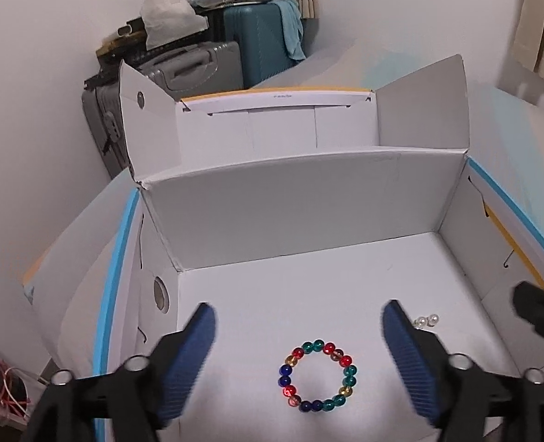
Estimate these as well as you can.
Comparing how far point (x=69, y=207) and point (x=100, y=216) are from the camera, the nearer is point (x=100, y=216).
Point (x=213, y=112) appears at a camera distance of 17.0 inches.
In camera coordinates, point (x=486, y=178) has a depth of 8.9 inches.
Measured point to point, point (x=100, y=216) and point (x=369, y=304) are 16.1 inches apart.
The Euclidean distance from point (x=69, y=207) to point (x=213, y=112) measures 23.5 inches.
